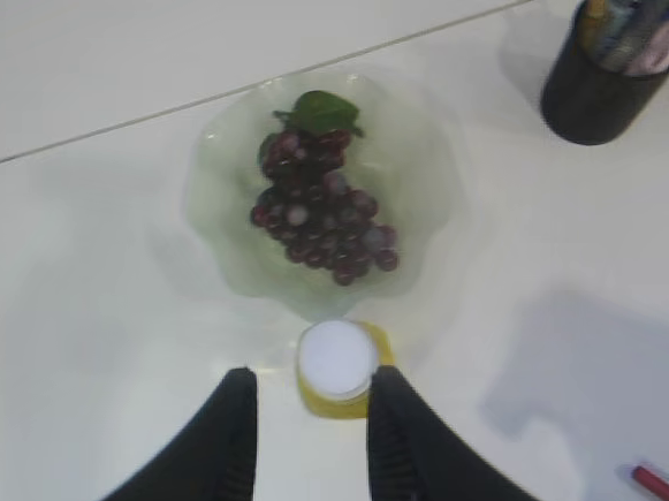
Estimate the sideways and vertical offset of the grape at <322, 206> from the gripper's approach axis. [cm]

Shift 1.3 centimetres to the right and 4.8 centimetres down.

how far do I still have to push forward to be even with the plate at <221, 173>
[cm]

Looks like 39.4 centimetres.

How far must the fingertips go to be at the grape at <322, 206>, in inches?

I estimate 12.9 inches.

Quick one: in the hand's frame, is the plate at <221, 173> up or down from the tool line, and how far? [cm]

The gripper should go 3.8 centimetres down.

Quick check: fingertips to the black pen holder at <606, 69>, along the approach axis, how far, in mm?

Approx. 338 millimetres.

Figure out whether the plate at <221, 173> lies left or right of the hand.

Hmm, left.

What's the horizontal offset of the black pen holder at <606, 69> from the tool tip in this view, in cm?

Looks like 21.8 centimetres to the right.

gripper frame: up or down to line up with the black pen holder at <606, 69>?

Go up.

